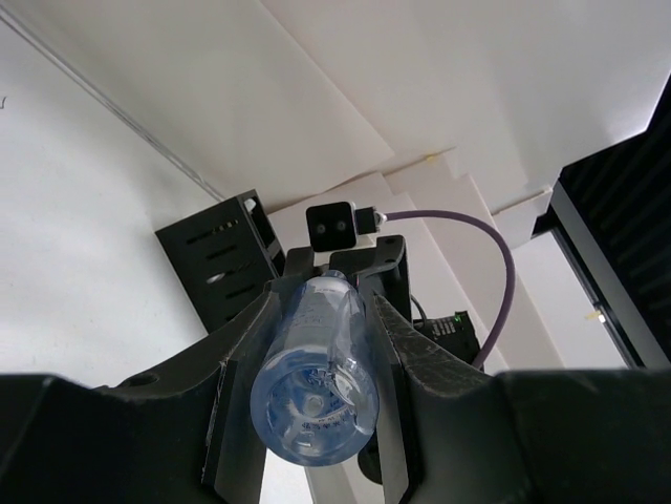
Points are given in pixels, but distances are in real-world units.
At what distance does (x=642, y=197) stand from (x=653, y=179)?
190 mm

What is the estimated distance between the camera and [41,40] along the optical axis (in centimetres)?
50.4

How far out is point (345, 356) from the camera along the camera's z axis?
0.099 metres

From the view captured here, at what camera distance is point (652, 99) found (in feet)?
3.485

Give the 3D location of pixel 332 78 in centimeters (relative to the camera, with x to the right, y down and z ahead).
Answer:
(-1.0, -30.6, 69.8)

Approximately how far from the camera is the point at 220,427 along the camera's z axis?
0.076m

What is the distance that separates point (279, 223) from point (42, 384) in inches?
38.65

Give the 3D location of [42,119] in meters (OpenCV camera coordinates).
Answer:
(-0.320, -0.150, 0.438)

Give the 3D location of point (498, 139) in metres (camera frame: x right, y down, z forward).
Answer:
(0.405, -0.300, 1.033)

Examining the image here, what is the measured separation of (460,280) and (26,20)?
880mm

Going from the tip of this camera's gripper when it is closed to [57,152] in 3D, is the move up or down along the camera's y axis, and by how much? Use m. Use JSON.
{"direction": "up", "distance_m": 0.130}

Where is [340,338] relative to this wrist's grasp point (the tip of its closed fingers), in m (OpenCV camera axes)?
(0.006, 0.005, -0.041)

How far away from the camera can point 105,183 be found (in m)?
0.503

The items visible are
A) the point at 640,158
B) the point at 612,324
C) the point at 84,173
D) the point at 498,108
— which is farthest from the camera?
the point at 612,324

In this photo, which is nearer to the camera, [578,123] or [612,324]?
[578,123]

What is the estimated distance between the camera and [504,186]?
1.309m

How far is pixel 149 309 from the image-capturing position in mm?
491

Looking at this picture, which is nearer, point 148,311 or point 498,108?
point 148,311

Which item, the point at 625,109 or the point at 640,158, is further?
the point at 640,158

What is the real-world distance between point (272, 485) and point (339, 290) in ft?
1.900

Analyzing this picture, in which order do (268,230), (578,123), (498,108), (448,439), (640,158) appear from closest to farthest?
(448,439)
(268,230)
(498,108)
(578,123)
(640,158)

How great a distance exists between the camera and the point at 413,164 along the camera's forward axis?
1.049m

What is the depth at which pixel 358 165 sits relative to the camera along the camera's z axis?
953 millimetres

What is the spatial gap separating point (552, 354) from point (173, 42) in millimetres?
908

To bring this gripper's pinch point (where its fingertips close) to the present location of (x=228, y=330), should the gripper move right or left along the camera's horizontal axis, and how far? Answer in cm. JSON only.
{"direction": "left", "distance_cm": 2.3}

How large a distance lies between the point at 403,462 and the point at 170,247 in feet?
1.847

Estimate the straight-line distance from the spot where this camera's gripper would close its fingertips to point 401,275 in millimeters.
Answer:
153
